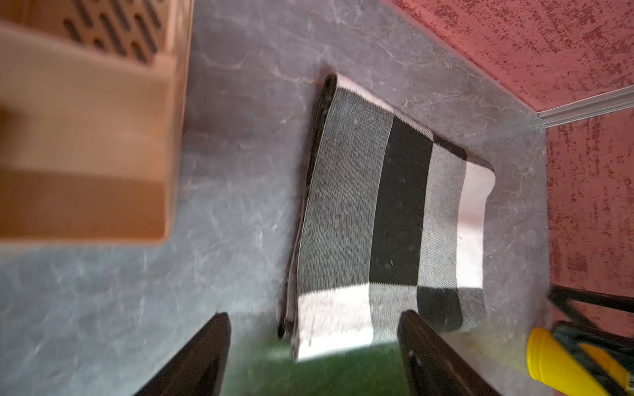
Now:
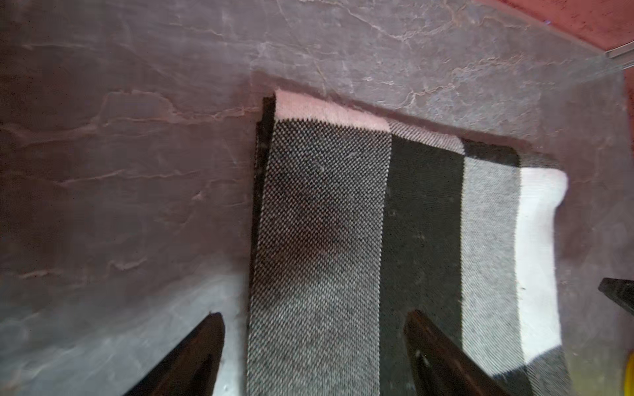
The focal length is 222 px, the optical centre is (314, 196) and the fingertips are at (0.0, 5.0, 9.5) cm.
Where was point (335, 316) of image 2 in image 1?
[350, 208]
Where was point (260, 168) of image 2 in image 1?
[325, 110]
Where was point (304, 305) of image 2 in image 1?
[336, 194]
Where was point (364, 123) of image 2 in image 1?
[379, 103]
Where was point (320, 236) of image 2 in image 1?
[349, 159]
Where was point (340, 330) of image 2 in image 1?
[352, 217]
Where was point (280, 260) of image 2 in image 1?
[327, 164]
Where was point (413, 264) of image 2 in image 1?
[396, 195]
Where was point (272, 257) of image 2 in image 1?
[324, 161]
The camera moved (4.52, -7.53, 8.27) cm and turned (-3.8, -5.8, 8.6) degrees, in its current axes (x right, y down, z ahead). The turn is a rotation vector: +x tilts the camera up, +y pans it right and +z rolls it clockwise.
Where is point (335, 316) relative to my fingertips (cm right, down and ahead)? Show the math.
Match in image 1: (350, 208)
Lens distortion: small
Corrected for the turn = (350, 208) rotated by (3.8, 5.8, -8.6) degrees = (374, 186)
Shift in y = 186 - 316 = -130 px
Pixels from centre = 186 - 196 = -10 px
Depth = (focal length · move down - pixels from centre · move ahead) / shift = (222 · (-7.53) - (-10) · 8.27) / (-130) = (-1671.66 - (-82.7)) / (-130) = -1588.96 / (-130) = 12.2 cm
Right of the camera ≈ 1.1 cm
Down from the camera ≈ 6.2 cm
Offset = (right, down, depth) - fingertips = (1.1, 6.2, 12.2) - (0.0, 5.0, 9.5) = (1.1, 1.2, 2.7) cm
Would closing now pinch that exact spot? no
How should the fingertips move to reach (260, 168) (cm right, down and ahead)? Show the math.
Match in image 1: (325, 110)
Lens distortion: small, but non-square pixels can throw off triangulation
Estimated depth ≈ 11.8 cm
Right of the camera = (x - centre x) · depth / focal length = (260 - 314) · 11.8 / 222 = -2.9 cm
Down from the camera = (y - centre y) · depth / focal length = (168 - 196) · 11.8 / 222 = -1.5 cm
Offset = (right, down, depth) - fingertips = (-2.9, -1.5, 11.8) - (0.0, 5.0, 9.5) = (-2.9, -6.5, 2.3) cm
Would closing now pinch that exact spot? no
